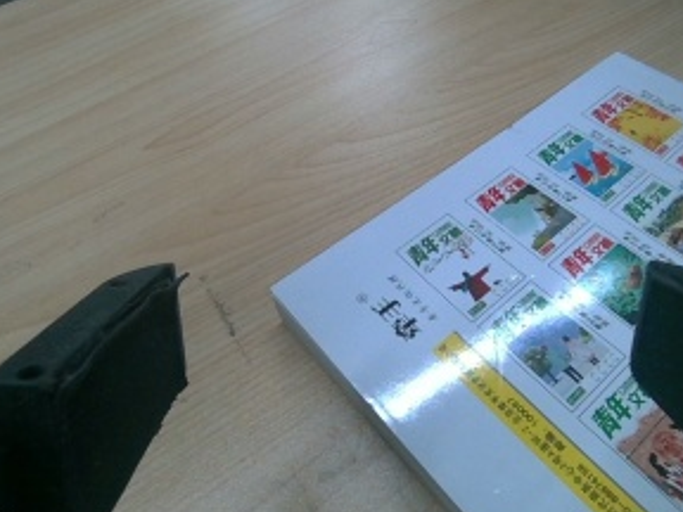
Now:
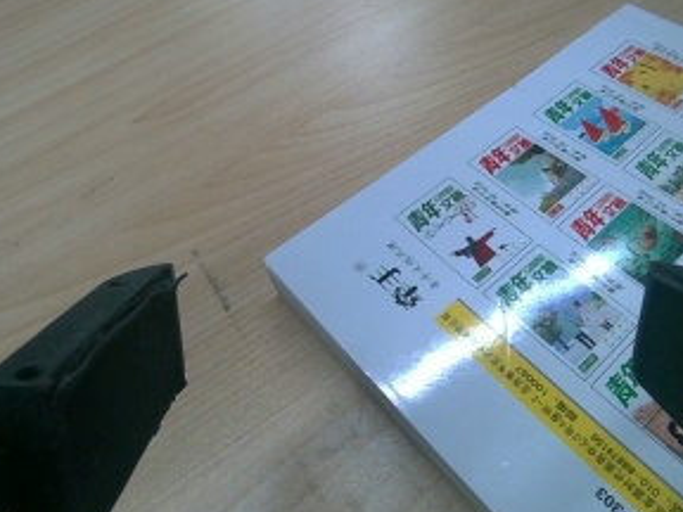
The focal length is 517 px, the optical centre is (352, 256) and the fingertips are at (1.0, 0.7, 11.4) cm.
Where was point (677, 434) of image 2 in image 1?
[657, 465]
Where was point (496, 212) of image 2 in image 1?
[491, 248]
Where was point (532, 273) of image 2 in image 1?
[524, 309]
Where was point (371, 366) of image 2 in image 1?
[370, 392]
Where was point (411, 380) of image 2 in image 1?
[409, 408]
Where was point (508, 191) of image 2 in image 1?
[503, 229]
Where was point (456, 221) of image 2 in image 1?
[453, 257]
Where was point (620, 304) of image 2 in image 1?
[606, 340]
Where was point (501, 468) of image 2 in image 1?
[492, 494]
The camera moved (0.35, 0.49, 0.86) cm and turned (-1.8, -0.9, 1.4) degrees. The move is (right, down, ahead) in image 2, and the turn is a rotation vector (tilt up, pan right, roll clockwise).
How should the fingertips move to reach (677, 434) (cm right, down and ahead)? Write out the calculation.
In image 1: (657, 465)
Lens distortion: small
Without the rotation = (657, 465) rotated by (1.8, 0.9, -1.4) degrees = (669, 441)
Parallax in x = 669 - 677 = -8 px, too small to triangulate
Depth by eye ≈ 12.1 cm
Right of the camera = (x - centre x) · depth / focal length = (677 - 352) · 12.1 / 517 = 7.6 cm
Down from the camera = (y - centre y) · depth / focal length = (434 - 256) · 12.1 / 517 = 4.2 cm
Offset = (right, down, depth) - fingertips = (7.6, 4.2, 12.1) - (1.0, 0.7, 11.4) = (6.6, 3.5, 0.7) cm
Between the fingers? no
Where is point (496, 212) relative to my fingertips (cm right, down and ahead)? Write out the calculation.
In image 1: (491, 248)
Lens distortion: small, but there's too little parallax to triangulate reliably
Depth by eye ≈ 16.0 cm
Right of the camera = (x - centre x) · depth / focal length = (496 - 352) · 16.0 / 517 = 4.5 cm
Down from the camera = (y - centre y) · depth / focal length = (212 - 256) · 16.0 / 517 = -1.4 cm
Offset = (right, down, depth) - fingertips = (4.5, -1.4, 16.0) - (1.0, 0.7, 11.4) = (3.5, -2.1, 4.6) cm
Between the fingers? no
